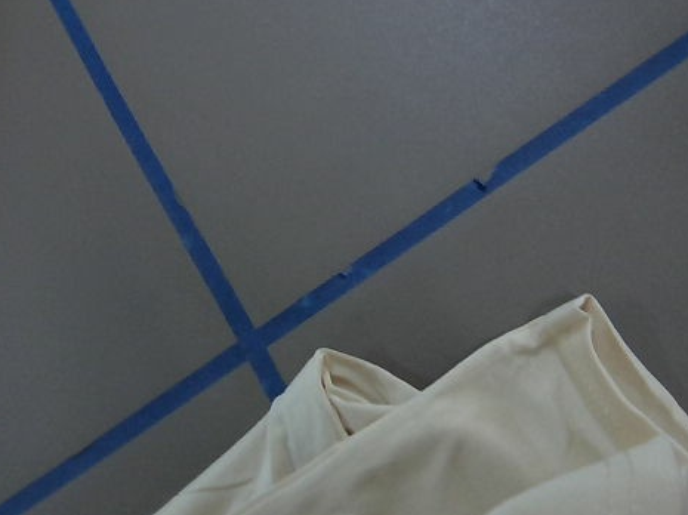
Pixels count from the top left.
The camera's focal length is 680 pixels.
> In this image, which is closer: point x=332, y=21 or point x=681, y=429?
Point x=681, y=429.
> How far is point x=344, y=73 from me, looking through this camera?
0.337m.
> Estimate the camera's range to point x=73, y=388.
0.341m.
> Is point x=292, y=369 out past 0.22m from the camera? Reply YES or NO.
YES.
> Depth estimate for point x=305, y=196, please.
0.328m.
